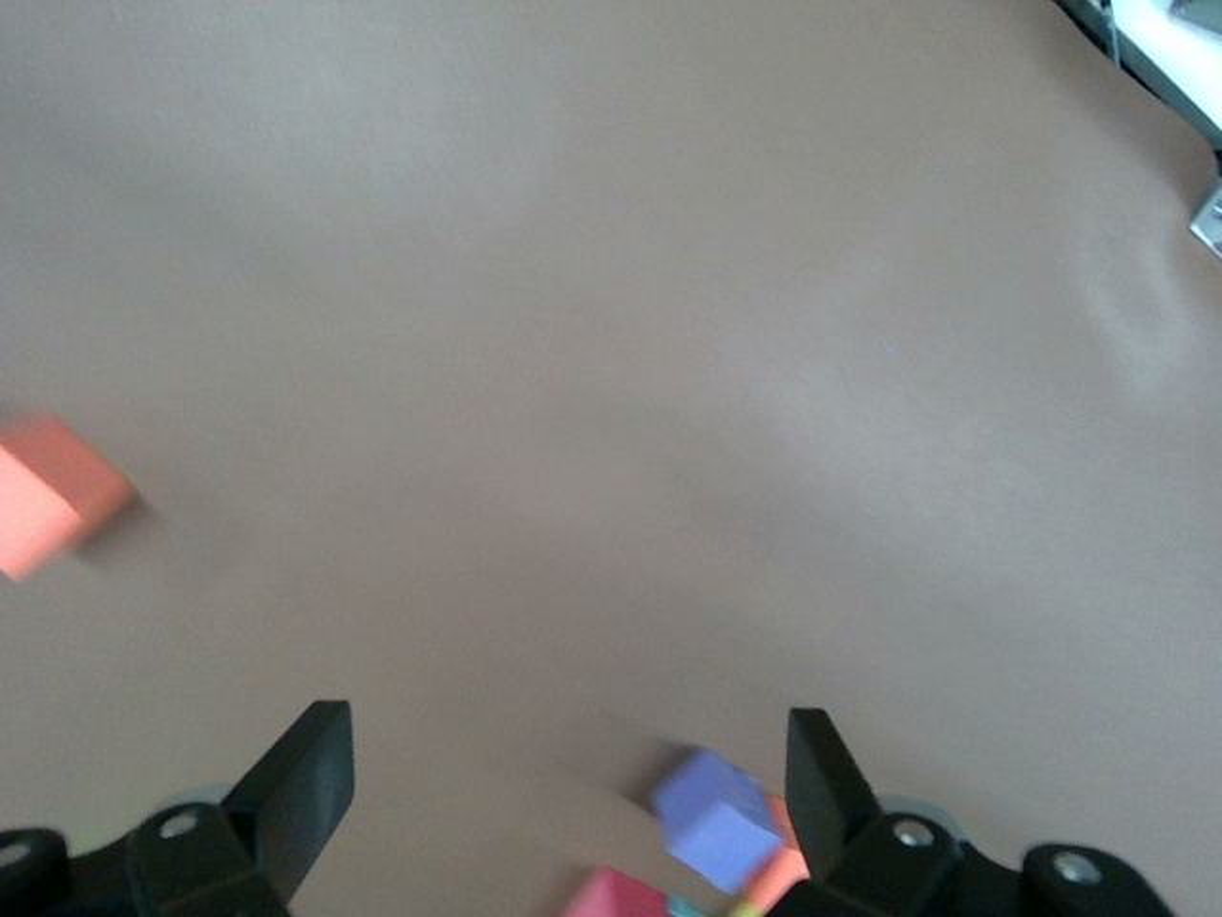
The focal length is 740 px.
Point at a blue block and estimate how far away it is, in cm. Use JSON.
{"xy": [718, 826], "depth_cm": 52.4}
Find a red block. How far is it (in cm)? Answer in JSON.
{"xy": [613, 887], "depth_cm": 58.8}
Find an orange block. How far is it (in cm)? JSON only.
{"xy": [62, 488], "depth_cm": 44.0}
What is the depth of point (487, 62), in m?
0.441
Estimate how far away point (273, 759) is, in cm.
12.5
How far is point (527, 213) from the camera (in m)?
0.465
